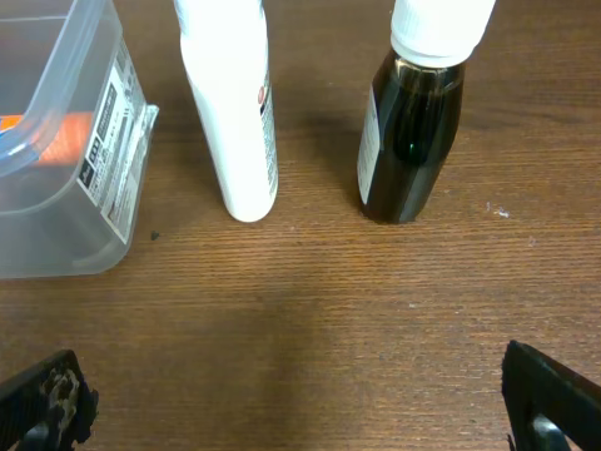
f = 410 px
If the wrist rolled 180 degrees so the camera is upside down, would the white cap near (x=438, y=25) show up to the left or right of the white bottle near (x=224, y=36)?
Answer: Left
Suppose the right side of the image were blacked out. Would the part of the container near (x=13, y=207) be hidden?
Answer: No
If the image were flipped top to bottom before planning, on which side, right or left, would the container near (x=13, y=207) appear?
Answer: Left
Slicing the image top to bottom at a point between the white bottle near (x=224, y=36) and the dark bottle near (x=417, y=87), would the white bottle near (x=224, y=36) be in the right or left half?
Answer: Left
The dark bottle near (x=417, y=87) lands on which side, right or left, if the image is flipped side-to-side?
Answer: Left
